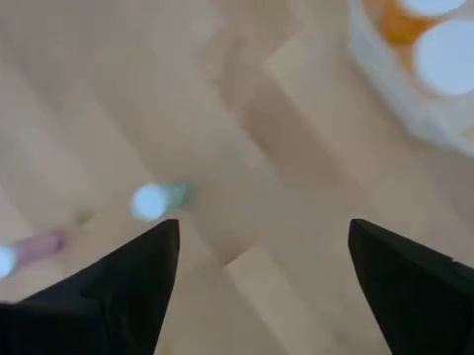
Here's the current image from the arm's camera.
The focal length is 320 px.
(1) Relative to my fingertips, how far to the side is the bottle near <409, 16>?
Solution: Right: 0.097 meters.
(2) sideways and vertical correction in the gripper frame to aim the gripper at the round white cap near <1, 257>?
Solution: Left: 0.206 meters, down: 0.101 meters.
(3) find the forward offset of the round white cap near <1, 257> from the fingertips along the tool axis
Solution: 0.127 meters.
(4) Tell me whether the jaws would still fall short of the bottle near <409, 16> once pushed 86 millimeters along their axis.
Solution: Yes.
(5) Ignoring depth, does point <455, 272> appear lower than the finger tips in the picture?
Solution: Yes.
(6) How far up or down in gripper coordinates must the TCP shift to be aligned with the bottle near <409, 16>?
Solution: Up: 0.080 meters.
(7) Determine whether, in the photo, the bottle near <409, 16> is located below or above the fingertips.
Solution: Above.
